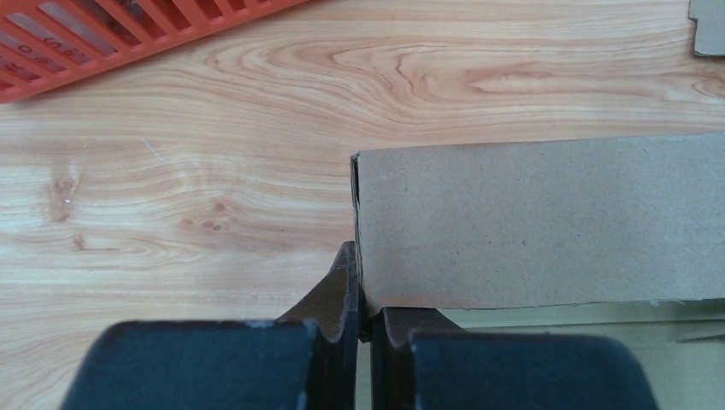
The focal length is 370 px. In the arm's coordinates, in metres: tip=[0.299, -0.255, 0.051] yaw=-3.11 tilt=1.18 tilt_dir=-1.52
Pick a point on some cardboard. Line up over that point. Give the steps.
Cardboard: at (555, 222)
Spot straight below the gripper: (365, 251)
Error right in the image ≈ 0.051 m
Error up in the image ≈ -0.002 m
Image right, in the arm's axes = (cos(yaw), sin(yaw)) = (cos(-3.11), sin(-3.11)) = (-1.000, -0.032)
Image up, in the arm's axes = (-sin(yaw), cos(yaw)) = (0.032, -1.000)
Move = error right × image right + error up × image up = 0.051 × (-1.000, -0.032) + (-0.002) × (0.032, -1.000) = (-0.051, 0.000) m
Goal = tip + move = (0.299, -0.255) + (-0.051, 0.000) = (0.248, -0.255) m
Length of the move = √((-0.051)² + 0.000²) = 0.051 m
Already lined up (within 0.02 m)? 0.051 ≥ 0.02, so no
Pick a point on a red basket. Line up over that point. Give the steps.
Red basket: at (68, 38)
Spot straight below the gripper: (365, 251)
Error right in the image ≈ -0.148 m
Error up in the image ≈ 0.105 m
Image right, in the arm's axes = (cos(yaw), sin(yaw)) = (cos(-3.11), sin(-3.11)) = (-1.000, -0.032)
Image up, in the arm's axes = (-sin(yaw), cos(yaw)) = (0.032, -1.000)
Move = error right × image right + error up × image up = -0.148 × (-1.000, -0.032) + 0.105 × (0.032, -1.000) = (0.151, -0.100) m
Goal = tip + move = (0.299, -0.255) + (0.151, -0.100) = (0.450, -0.355) m
Length of the move = √(0.151² + (-0.100)²) = 0.181 m
Already lined up (within 0.02 m)? 0.181 ≥ 0.02, so no
